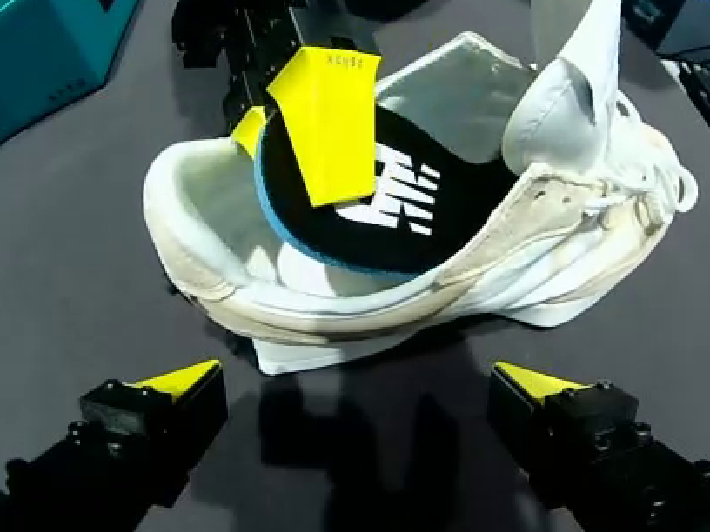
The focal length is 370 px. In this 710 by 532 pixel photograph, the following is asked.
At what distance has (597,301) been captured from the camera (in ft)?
0.616

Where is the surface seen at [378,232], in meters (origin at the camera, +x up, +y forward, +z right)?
(0.010, 0.106, 0.007)

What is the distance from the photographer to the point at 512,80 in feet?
0.381

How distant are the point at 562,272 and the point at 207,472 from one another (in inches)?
8.03

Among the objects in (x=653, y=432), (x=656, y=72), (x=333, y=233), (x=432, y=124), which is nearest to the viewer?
(x=333, y=233)

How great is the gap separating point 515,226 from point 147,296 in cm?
20.4

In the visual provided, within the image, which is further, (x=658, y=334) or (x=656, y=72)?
(x=656, y=72)

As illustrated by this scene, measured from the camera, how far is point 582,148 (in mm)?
83

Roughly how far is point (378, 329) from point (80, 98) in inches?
14.66

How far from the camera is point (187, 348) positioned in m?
0.190

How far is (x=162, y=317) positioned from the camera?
0.644 ft

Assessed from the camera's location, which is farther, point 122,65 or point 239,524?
point 122,65

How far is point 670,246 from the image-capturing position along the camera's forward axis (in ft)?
0.640

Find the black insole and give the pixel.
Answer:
(387, 212)

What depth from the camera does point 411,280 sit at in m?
0.109

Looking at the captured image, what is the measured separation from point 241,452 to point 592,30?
8.71 inches

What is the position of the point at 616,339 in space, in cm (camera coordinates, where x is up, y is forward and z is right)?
(-4.8, 17.9, 15.7)

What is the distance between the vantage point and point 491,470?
163 mm
